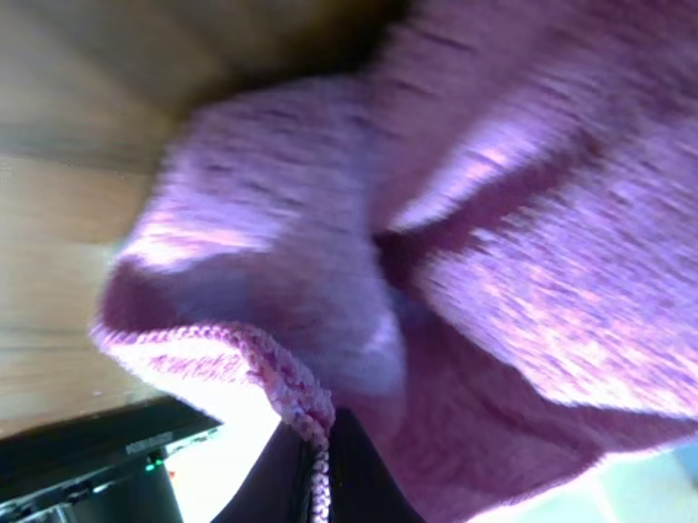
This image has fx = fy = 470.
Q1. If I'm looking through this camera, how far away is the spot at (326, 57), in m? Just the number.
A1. 0.080

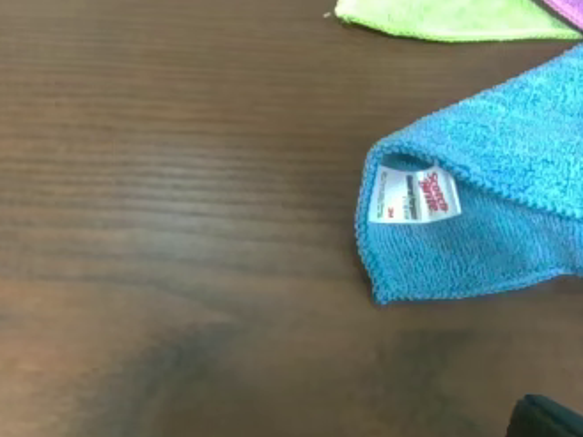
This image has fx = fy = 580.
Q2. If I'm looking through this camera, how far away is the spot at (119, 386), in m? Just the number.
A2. 0.174

